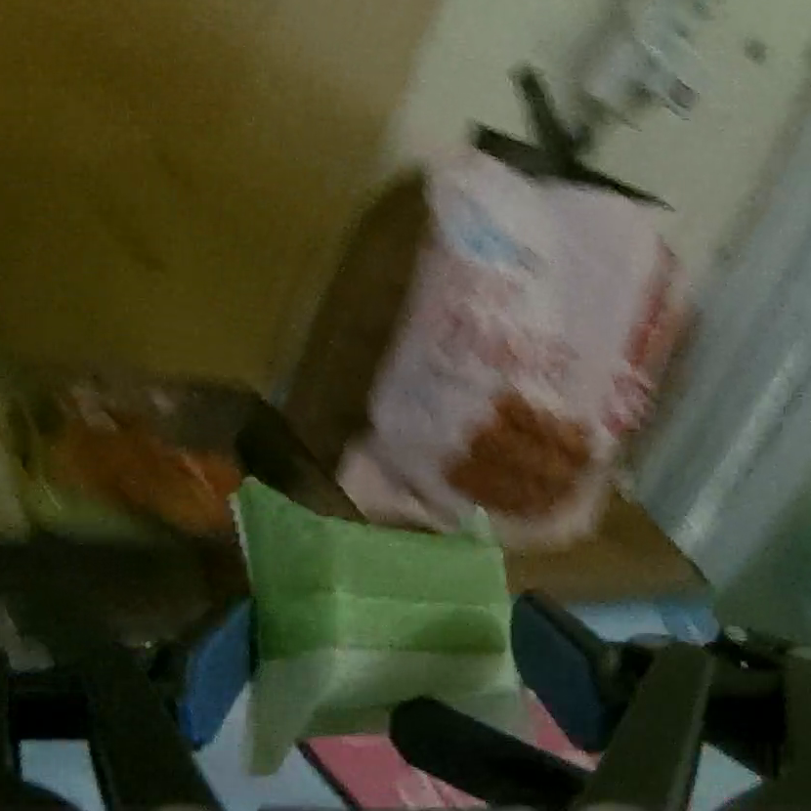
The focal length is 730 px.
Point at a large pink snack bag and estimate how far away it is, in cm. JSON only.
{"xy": [539, 327], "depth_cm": 43.5}
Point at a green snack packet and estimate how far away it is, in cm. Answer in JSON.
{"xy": [371, 618], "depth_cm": 14.4}
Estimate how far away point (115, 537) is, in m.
0.228
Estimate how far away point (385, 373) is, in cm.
44.0
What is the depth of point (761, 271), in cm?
61.7
